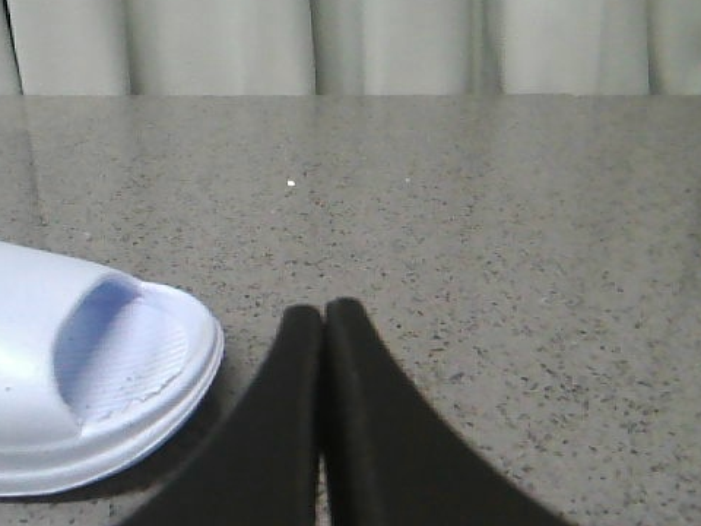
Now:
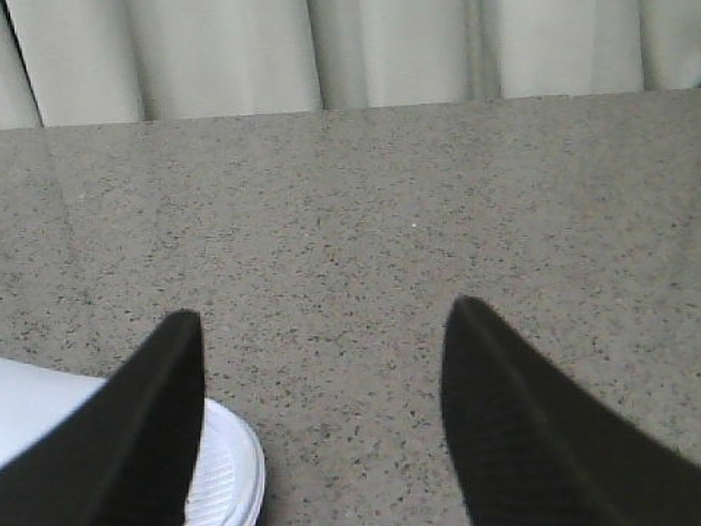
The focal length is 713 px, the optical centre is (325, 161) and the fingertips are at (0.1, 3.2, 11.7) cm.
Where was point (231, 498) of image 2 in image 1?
[182, 362]
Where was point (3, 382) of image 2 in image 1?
out of view
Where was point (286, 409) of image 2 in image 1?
[255, 318]
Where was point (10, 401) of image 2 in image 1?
out of view
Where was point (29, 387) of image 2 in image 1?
out of view
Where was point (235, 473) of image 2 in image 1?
[188, 342]
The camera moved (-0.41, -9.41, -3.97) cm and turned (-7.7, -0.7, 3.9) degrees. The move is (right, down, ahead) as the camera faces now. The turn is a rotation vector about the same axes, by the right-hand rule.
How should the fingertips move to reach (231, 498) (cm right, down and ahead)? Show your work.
In image 1: (182, 362)
Lens distortion: small
Without the rotation = (182, 362) rotated by (7.7, 0.7, -3.9) degrees = (205, 270)
Disparity in y = 270 − 498 = -228 px
Pixels from centre = 270 − 161 = 109 px
Depth = (focal length × move down − pixels from centre × move ahead) ÷ disparity = (713 × (-9.41) − 109 × (-3.97)) ÷ (-228) = (-6709.33 − (-432.73)) ÷ (-228) = -6276.6 ÷ (-228) = 27.5 cm
Right of the camera = (x − centre x) × depth ÷ focal length = (231 − 325) × 27.5 ÷ 713 = -3.6 cm
Down from the camera = (y − centre y) × depth ÷ focal length = (498 − 161) × 27.5 ÷ 713 = 13.0 cm
Offset = (right, down, depth) − fingertips = (-3.6, 13.0, 27.5) − (0.1, 3.2, 11.7) = (-3.7, 9.8, 15.8) cm
Between the fingers? no
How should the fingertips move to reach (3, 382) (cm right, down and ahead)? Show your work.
In image 1: out of view, so can't triangulate
Depth by eye ≈ 30.6 cm
Right of the camera = (x − centre x) × depth ÷ focal length = (3 − 325) × 30.6 ÷ 713 = -13.8 cm
Down from the camera = (y − centre y) × depth ÷ focal length = (382 − 161) × 30.6 ÷ 713 = 9.5 cm
Offset = (right, down, depth) − fingertips = (-13.8, 9.5, 30.6) − (0.1, 3.2, 11.7) = (-13.9, 6.3, 18.9) cm
Between the fingers? no
